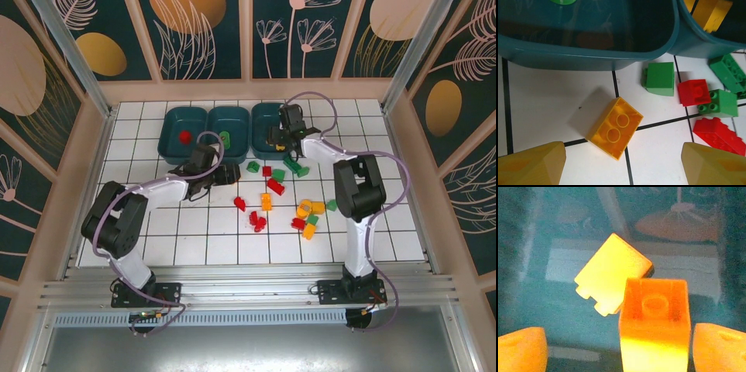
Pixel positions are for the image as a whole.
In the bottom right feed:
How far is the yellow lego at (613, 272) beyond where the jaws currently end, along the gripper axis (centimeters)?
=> about 7.3 cm
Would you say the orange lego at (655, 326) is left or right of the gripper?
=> right
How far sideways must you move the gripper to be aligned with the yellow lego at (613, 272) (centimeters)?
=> left by 0.2 cm
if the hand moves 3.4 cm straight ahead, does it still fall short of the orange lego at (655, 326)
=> nope
